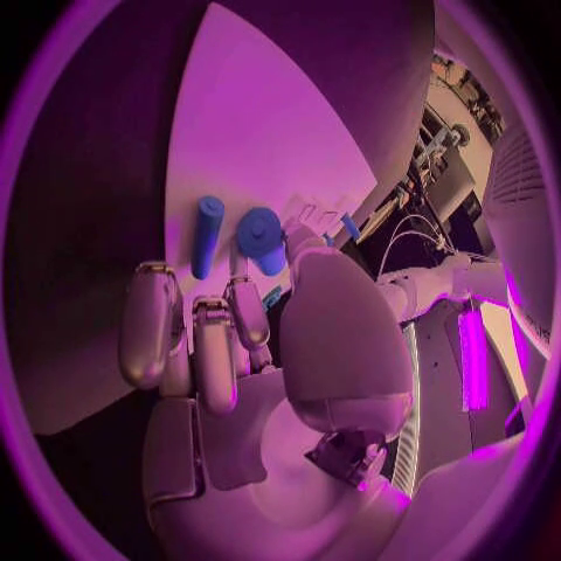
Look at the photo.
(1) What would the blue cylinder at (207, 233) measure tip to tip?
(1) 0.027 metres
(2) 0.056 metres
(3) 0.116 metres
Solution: (2)
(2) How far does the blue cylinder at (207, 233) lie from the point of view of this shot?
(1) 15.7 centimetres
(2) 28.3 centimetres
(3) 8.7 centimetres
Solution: (3)
